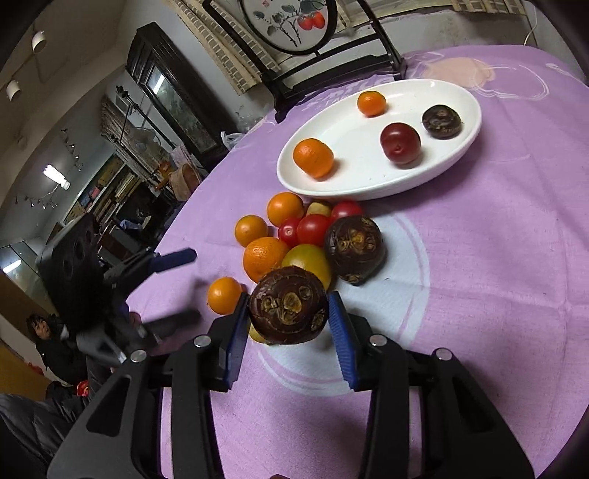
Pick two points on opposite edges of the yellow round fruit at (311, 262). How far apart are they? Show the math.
Real span ≈ 3.4 cm
Opposite edges: (289, 251), (331, 273)
Apparent span = √((331 - 289)² + (273 - 251)²) = 47 px
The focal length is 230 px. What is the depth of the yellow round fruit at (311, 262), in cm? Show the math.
Depth = focal length · real span / apparent span = 230 · 3.4 / 47 = 16.6 cm
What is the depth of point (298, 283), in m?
0.112
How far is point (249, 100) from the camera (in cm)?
135.1
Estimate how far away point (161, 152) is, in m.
2.109
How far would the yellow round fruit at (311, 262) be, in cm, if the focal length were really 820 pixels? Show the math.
Depth = focal length · real span / apparent span = 820 · 3.4 / 47 = 59.3 cm
